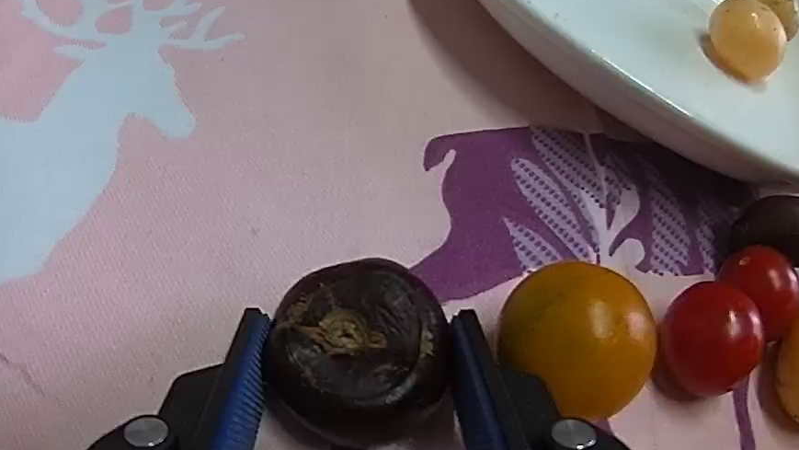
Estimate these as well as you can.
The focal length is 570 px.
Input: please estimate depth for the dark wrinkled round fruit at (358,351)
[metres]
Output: 0.108 m.
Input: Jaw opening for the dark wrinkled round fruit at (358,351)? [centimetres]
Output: 3.9 cm.
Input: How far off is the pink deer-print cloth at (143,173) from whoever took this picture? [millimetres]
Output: 152 mm.
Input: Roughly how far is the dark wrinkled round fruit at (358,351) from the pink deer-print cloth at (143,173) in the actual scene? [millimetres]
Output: 83 mm.
